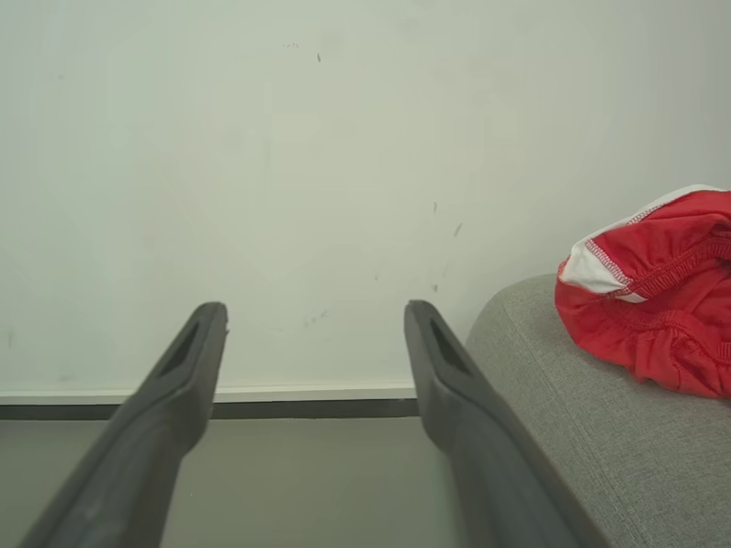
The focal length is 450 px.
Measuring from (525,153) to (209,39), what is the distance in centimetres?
43.9

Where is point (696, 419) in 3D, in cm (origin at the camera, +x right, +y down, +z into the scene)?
(22.3, 9.8, 30.2)

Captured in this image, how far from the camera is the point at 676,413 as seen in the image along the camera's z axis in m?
0.311

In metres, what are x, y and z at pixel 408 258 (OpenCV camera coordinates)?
(0.064, -0.023, 0.679)

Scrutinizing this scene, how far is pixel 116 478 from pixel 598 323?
0.387 m

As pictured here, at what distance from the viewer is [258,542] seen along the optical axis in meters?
0.580

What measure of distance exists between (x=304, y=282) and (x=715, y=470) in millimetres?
537

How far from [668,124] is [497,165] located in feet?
0.711

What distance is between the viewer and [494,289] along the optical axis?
0.694 meters

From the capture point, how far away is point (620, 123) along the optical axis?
23.71 inches

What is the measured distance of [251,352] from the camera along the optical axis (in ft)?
2.444

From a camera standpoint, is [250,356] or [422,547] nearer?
[422,547]

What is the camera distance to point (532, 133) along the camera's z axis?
2.001ft

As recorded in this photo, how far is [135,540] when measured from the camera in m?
0.059

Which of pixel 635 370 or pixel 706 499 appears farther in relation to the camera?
pixel 635 370

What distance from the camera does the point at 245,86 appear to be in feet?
1.939

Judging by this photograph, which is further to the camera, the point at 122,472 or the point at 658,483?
the point at 658,483

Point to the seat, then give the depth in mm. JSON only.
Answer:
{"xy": [661, 470], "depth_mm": 280}
